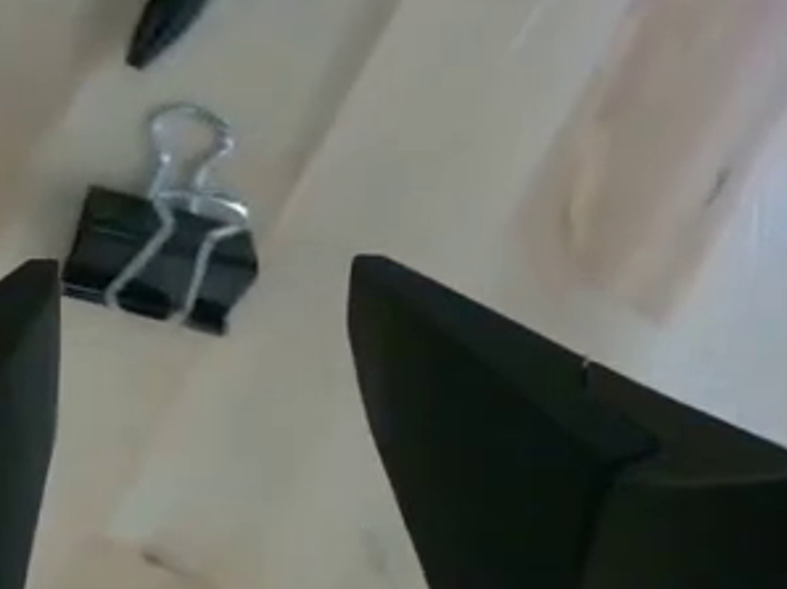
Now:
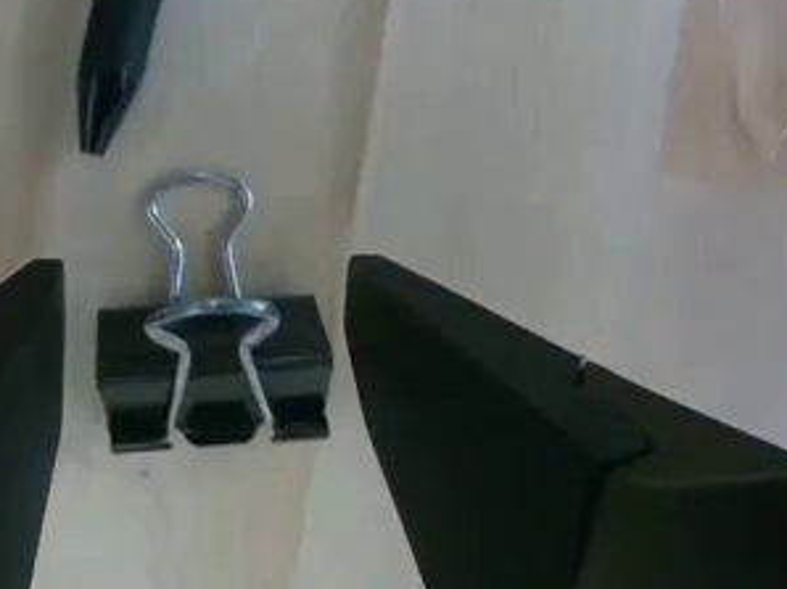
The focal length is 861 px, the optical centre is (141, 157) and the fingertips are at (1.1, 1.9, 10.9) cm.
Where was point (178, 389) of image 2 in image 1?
[139, 259]
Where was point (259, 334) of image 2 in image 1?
[225, 231]
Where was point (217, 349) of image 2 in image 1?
[189, 234]
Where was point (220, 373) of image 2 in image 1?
[178, 254]
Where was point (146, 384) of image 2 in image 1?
[117, 246]
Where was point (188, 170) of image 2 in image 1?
[193, 105]
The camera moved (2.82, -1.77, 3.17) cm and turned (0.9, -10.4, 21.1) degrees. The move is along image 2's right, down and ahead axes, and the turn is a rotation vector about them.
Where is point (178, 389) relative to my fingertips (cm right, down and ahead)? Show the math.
In image 1: (139, 259)
Lens distortion: small
Without the rotation = (139, 259) rotated by (-0.9, 10.4, -21.1) degrees = (334, 239)
Shift in x = 334 − 178 = 156 px
Pixels from centre = 334 − 141 = 193 px
Depth = (focal length × move right − pixels from centre × move ahead) / shift = (861 × 2.82 − 193 × 3.17) / 156 = (2428.02 − 611.81) / 156 = 1816.21 / 156 = 11.6 cm
Right of the camera = (x − centre x) × depth / focal length = (178 − 141) × 11.6 / 861 = 0.5 cm
Down from the camera = (y − centre y) × depth / focal length = (389 − 157) × 11.6 / 861 = 3.1 cm
Offset = (right, down, depth) − fingertips = (0.5, 3.1, 11.6) − (1.1, 1.9, 10.9) = (-0.6, 1.2, 0.7) cm
If I closed now, would that point be between the fingertips? maybe
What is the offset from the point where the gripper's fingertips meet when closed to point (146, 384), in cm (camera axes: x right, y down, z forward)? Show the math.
In image 1: (117, 246)
Lens distortion: small
Without the rotation = (117, 246) rotated by (-0.9, 10.4, -21.1) degrees = (308, 235)
Shift in x = 308 − 146 = 162 px
Pixels from centre = 308 − 141 = 167 px
Depth = (focal length × move right − pixels from centre × move ahead) / shift = (861 × 2.82 − 167 × 3.17) / 162 = (2428.02 − 529.39) / 162 = 1898.63 / 162 = 11.7 cm
Right of the camera = (x − centre x) × depth / focal length = (146 − 141) × 11.7 / 861 = 0.1 cm
Down from the camera = (y − centre y) × depth / focal length = (384 − 157) × 11.7 / 861 = 3.1 cm
Offset = (right, down, depth) − fingertips = (0.1, 3.1, 11.7) − (1.1, 1.9, 10.9) = (-1.0, 1.2, 0.8) cm
If I closed now, would that point be between the fingertips? maybe
